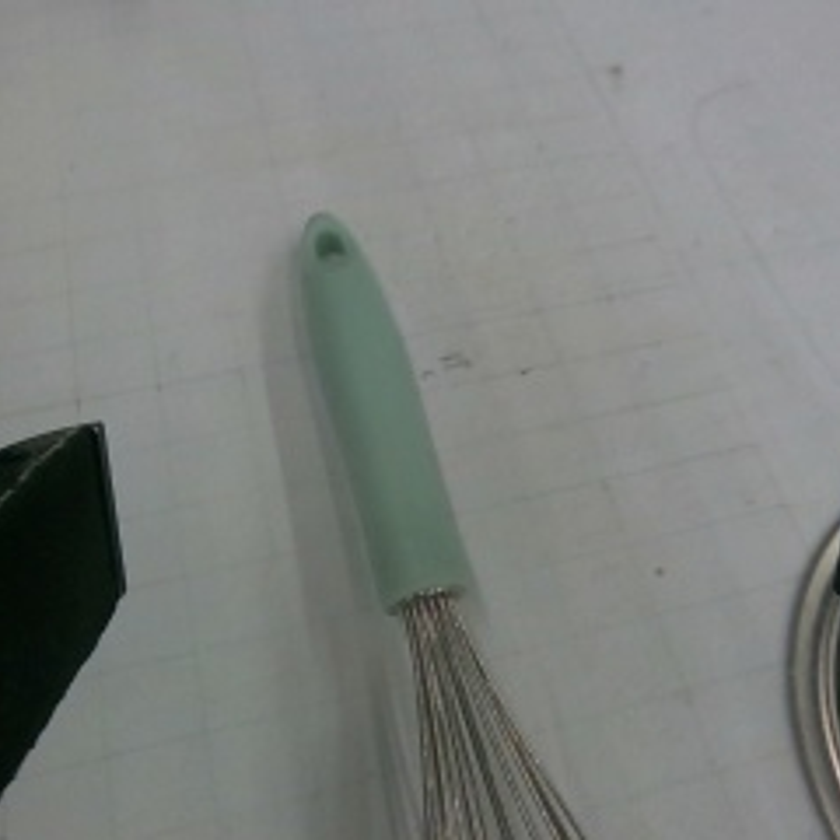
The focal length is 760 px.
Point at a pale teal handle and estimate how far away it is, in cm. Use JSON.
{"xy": [414, 540], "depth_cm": 18.1}
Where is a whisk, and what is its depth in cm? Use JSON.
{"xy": [491, 796], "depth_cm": 17.8}
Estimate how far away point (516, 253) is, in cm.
25.1
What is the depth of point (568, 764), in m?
0.183
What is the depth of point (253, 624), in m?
0.195
